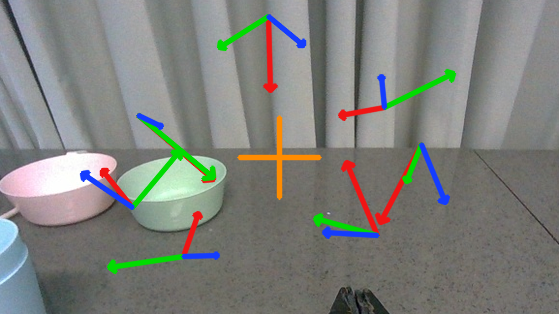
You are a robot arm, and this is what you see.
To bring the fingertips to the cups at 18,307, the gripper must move 7.4 inches to the left, 4.0 inches down and 3.9 inches forward.
